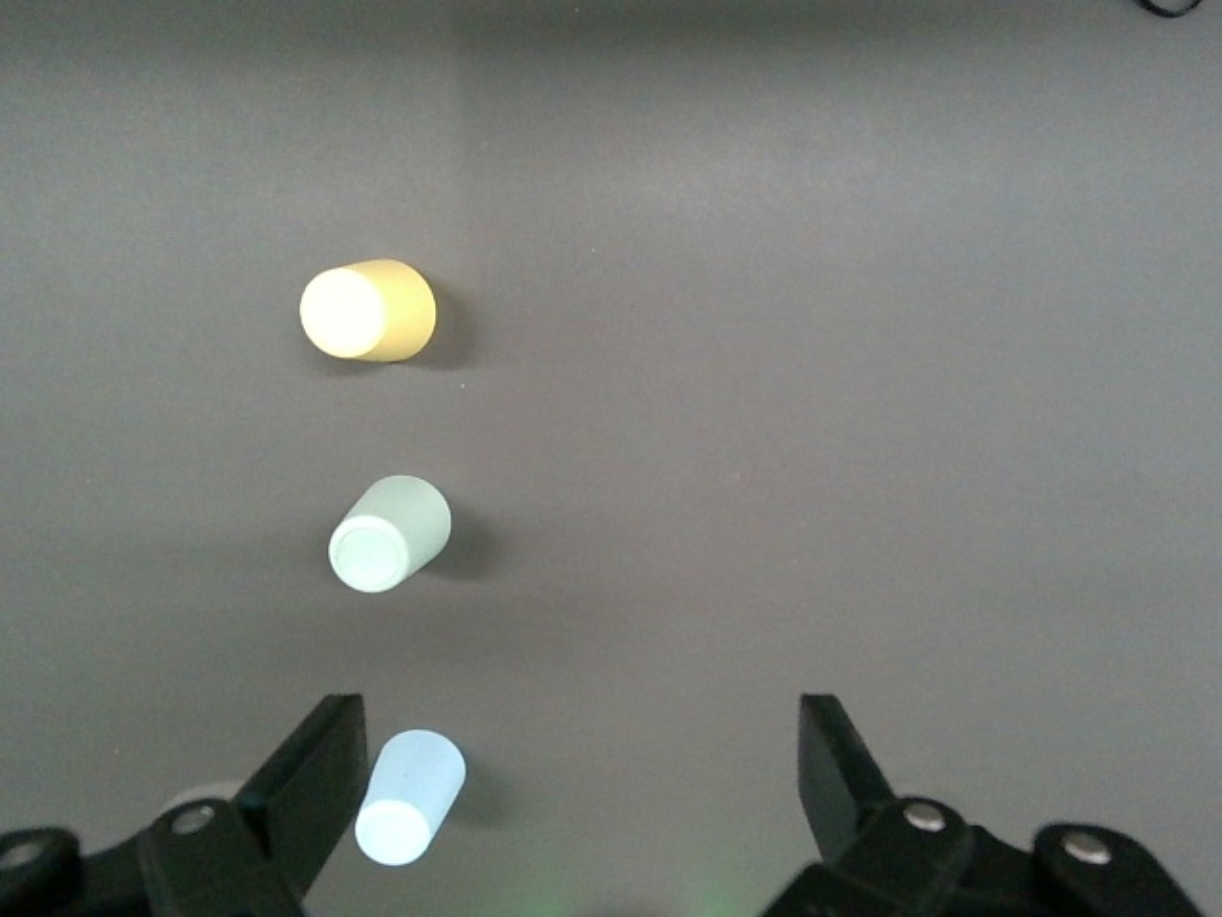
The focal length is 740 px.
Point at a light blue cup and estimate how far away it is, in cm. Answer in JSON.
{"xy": [411, 797], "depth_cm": 55.6}
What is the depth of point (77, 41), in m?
0.518
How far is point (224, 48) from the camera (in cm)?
51.8
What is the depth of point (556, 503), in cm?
58.7
